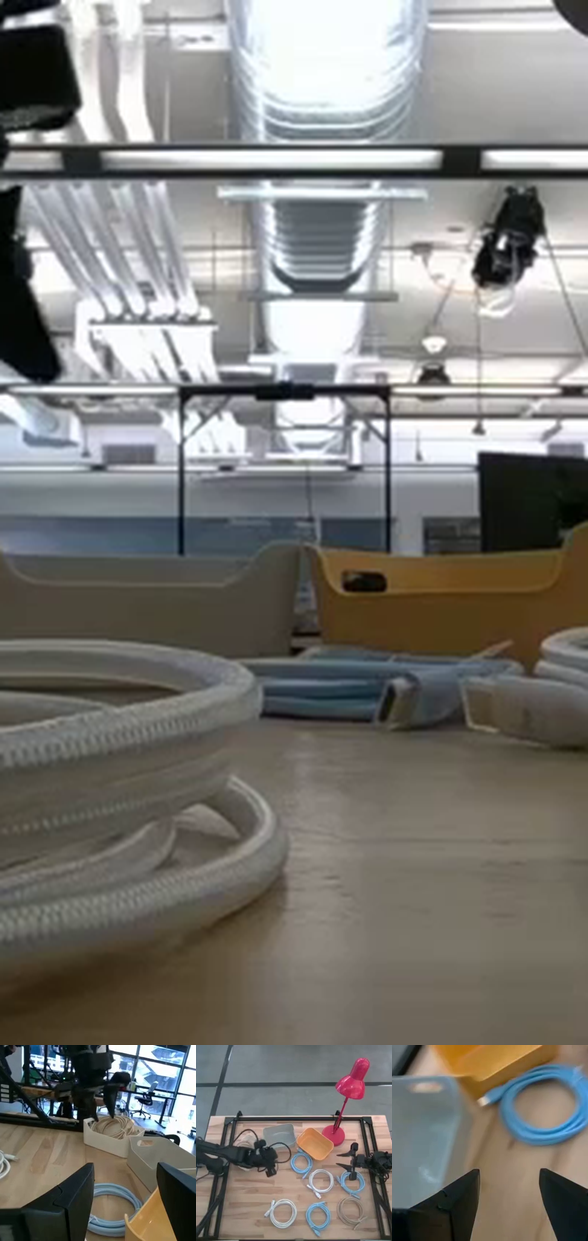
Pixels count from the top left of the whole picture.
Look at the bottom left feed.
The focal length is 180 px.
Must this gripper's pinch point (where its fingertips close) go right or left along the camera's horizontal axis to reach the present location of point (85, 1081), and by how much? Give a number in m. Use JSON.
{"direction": "left", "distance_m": 0.048}

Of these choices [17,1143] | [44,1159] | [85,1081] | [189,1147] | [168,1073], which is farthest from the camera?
[168,1073]

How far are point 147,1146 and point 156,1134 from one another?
27.7 cm

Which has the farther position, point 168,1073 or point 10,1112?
point 168,1073

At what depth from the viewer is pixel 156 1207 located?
1.069ft

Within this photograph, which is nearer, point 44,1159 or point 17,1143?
point 44,1159

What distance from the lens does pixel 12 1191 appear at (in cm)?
36.0

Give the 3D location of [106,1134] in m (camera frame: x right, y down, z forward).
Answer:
(0.031, -0.030, 0.615)

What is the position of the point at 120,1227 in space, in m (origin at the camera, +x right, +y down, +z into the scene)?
(0.037, 0.139, 0.288)

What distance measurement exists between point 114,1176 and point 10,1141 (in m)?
0.335

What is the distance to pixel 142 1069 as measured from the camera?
416.5 cm

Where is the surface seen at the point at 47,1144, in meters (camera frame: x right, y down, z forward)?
(-0.160, 0.004, 0.579)

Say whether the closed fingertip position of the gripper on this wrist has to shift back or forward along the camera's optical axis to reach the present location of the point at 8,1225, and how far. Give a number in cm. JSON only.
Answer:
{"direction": "back", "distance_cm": 7.3}

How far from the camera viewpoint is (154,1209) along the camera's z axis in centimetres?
32.1

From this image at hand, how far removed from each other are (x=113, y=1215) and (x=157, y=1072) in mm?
4492

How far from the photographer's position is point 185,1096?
4.278 m

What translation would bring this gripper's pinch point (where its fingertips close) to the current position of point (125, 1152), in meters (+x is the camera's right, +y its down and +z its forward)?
(0.070, 0.012, 0.449)

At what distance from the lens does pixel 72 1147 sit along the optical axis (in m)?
0.585

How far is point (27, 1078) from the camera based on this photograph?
2039 millimetres

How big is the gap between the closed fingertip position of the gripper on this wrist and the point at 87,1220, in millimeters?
38

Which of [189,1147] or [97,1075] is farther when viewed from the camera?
[189,1147]

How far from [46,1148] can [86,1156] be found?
12.7 centimetres

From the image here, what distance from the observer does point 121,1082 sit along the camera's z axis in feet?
1.407

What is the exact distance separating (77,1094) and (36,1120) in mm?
384

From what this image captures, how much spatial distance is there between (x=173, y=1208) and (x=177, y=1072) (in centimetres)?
482.6

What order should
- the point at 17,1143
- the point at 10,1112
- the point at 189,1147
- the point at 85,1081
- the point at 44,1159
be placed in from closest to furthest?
the point at 85,1081
the point at 44,1159
the point at 17,1143
the point at 10,1112
the point at 189,1147

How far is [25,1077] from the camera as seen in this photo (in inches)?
80.36
